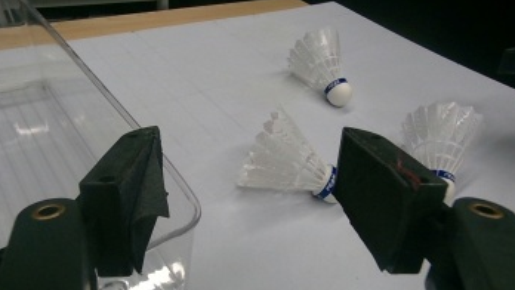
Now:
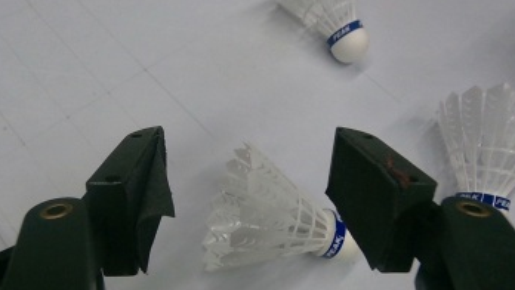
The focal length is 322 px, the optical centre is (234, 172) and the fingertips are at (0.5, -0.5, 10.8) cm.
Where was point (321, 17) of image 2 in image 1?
[320, 76]
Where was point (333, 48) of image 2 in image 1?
[328, 94]
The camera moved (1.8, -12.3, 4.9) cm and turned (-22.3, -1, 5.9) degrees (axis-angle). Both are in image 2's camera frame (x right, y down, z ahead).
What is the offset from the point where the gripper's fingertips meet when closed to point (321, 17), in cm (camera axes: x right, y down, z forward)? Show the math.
In image 1: (320, 76)
Lens distortion: small
Corrected for the turn = (320, 76) rotated by (22.3, 1, -5.9) degrees = (327, -101)
Shift in y = -101 - 17 = -118 px
Pixels from centre = -101 - 172 = -273 px
Depth = (focal length * move down - pixels from centre * move ahead) / shift = (322 * (-12.3) - (-273) * 4.9) / (-118) = (-3960.6 - (-1337.7)) / (-118) = -2622.9 / (-118) = 22.2 cm
Right of the camera ~ 6.1 cm
Down from the camera ~ -10.8 cm
Offset = (right, down, depth) - fingertips = (6.1, -10.8, 22.2) - (0.5, -0.5, 10.8) = (5.6, -10.3, 11.4) cm
Would the fingertips close on that exact spot? no
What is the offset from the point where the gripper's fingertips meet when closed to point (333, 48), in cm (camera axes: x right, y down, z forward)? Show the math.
In image 1: (328, 94)
Lens distortion: small
Corrected for the turn = (328, 94) rotated by (22.3, 1, -5.9) degrees = (337, -75)
Shift in y = -75 - 48 = -123 px
Pixels from centre = -75 - 172 = -247 px
Depth = (focal length * move down - pixels from centre * move ahead) / shift = (322 * (-12.3) - (-247) * 4.9) / (-123) = (-3960.6 - (-1210.3)) / (-123) = -2750.3 / (-123) = 22.4 cm
Right of the camera = (x - centre x) * depth / focal length = (333 - 234) * 22.4 / 322 = 6.9 cm
Down from the camera = (y - centre y) * depth / focal length = (48 - 172) * 22.4 / 322 = -8.6 cm
Offset = (right, down, depth) - fingertips = (6.9, -8.6, 22.4) - (0.5, -0.5, 10.8) = (6.4, -8.1, 11.6) cm
Would the fingertips close on that exact spot? no
